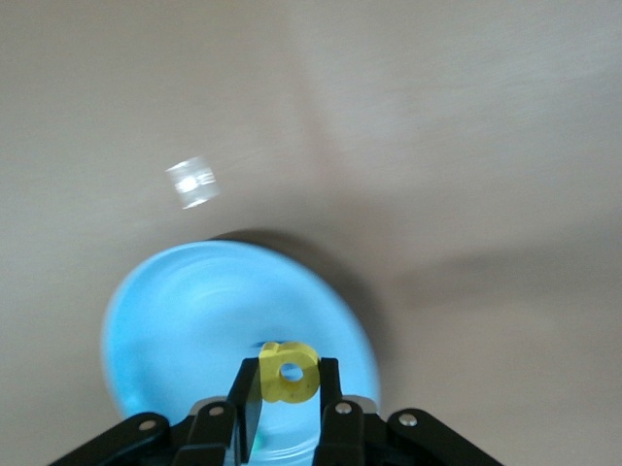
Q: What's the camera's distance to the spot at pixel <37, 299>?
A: Looking through the camera, the spot at pixel <37, 299> is about 0.311 m away.
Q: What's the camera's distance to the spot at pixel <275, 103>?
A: Looking through the camera, the spot at pixel <275, 103> is about 0.232 m away.
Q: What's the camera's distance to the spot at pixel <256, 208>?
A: Looking through the camera, the spot at pixel <256, 208> is about 0.250 m away.
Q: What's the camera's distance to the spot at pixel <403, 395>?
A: Looking through the camera, the spot at pixel <403, 395> is about 0.256 m away.
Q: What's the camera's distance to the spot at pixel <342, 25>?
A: Looking through the camera, the spot at pixel <342, 25> is about 0.214 m away.
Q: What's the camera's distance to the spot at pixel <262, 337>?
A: Looking through the camera, the spot at pixel <262, 337> is about 0.265 m away.
